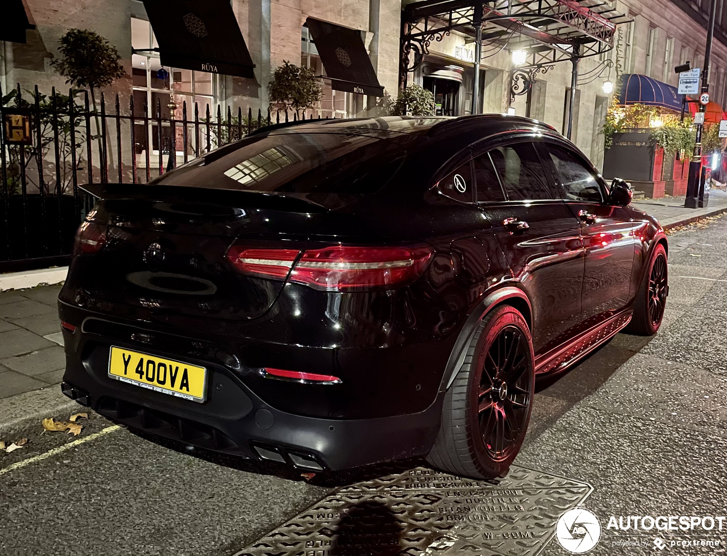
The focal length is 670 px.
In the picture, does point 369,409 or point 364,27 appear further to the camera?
point 364,27

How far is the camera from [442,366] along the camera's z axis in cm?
278

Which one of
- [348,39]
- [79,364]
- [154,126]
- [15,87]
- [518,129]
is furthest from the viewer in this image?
[348,39]

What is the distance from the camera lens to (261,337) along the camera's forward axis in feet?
8.25

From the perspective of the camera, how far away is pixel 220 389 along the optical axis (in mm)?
2596

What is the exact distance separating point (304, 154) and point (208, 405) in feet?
4.38

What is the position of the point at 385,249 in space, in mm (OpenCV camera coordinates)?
(82, -110, 2561)

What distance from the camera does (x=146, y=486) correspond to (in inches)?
122

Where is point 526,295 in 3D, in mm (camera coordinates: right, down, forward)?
(810, 87, 3354)

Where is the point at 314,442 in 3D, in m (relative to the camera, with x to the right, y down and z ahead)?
(-0.18, 0.61, 2.48)

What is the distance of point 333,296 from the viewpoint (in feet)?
8.10

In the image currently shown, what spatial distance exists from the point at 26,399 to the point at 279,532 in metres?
1.99

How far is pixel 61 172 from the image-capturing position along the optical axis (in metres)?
10.4

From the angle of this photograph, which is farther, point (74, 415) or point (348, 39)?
point (348, 39)

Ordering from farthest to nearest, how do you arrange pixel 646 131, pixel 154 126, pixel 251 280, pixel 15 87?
pixel 646 131 → pixel 154 126 → pixel 15 87 → pixel 251 280

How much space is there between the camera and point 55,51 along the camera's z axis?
991cm

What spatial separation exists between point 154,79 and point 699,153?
16105mm

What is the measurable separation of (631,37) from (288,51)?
20.7 metres

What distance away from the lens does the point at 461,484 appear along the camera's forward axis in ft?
10.4

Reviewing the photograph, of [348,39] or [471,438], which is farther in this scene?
[348,39]

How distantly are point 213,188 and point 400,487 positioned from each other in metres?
1.60

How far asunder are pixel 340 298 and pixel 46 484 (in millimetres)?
1782

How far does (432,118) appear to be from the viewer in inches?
148
